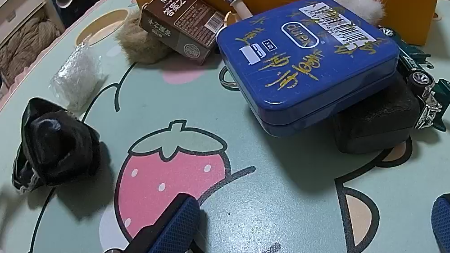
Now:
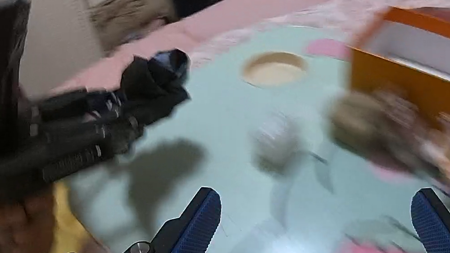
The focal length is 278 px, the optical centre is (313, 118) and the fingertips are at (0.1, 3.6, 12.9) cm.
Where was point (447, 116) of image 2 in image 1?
out of view
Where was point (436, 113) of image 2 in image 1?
out of view
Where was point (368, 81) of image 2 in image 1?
out of view
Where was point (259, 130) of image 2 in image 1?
[57, 74]
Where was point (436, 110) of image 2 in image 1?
out of view
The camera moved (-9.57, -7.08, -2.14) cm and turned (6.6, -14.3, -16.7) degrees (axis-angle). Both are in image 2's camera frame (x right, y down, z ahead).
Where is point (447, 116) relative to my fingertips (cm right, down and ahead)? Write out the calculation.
In image 1: out of view, so can't triangulate
Depth by eye ≈ 20.8 cm
Right of the camera ≈ 10.9 cm
Down from the camera ≈ -0.1 cm
Offset = (right, down, depth) − fingertips = (10.9, -0.1, 20.8) − (0.1, 3.6, 12.9) = (10.8, -3.7, 7.9) cm
Between the fingers? no
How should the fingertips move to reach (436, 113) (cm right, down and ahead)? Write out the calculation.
In image 1: out of view, so can't triangulate
Depth by eye ≈ 21.3 cm
Right of the camera ≈ 10.1 cm
Down from the camera ≈ -0.4 cm
Offset = (right, down, depth) − fingertips = (10.1, -0.4, 21.3) − (0.1, 3.6, 12.9) = (10.0, -4.0, 8.4) cm
Between the fingers? no
